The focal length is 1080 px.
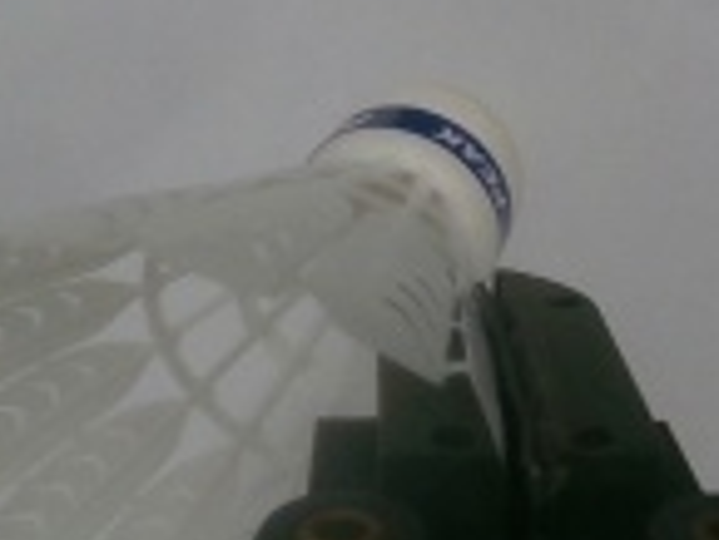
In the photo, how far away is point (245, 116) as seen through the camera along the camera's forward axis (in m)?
0.246

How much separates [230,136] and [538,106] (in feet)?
0.254

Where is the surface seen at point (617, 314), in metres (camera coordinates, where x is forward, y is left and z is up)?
(0.252, -0.061, -0.011)

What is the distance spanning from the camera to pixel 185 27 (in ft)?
0.822

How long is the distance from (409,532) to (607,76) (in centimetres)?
22.0

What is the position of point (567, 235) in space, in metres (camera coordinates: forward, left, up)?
(0.257, -0.050, 0.008)

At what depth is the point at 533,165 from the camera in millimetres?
261

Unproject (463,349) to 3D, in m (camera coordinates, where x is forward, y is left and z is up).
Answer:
(0.106, -0.010, -0.008)

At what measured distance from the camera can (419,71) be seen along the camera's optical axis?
262 millimetres

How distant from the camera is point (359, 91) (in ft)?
0.839

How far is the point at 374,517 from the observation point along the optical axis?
0.076 metres

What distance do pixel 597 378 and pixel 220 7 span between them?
0.607 ft

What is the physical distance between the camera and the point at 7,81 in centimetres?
23.5

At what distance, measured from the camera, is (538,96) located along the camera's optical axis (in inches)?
10.54

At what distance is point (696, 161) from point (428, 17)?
0.253ft

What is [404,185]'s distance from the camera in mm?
110
